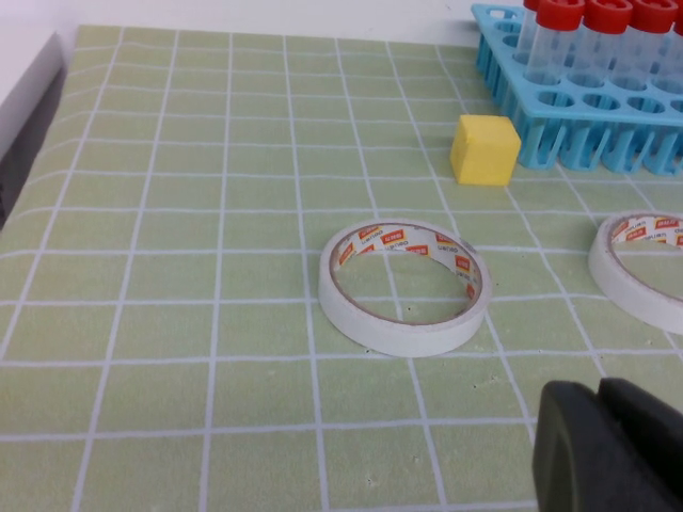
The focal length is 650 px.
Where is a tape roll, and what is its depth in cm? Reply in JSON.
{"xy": [385, 335], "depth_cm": 34.5}
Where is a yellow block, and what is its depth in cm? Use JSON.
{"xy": [487, 144], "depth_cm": 47.5}
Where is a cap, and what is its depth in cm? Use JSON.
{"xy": [556, 16], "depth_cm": 47.0}
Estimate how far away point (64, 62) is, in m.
0.655
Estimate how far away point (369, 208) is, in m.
0.461
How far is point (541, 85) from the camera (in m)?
0.507
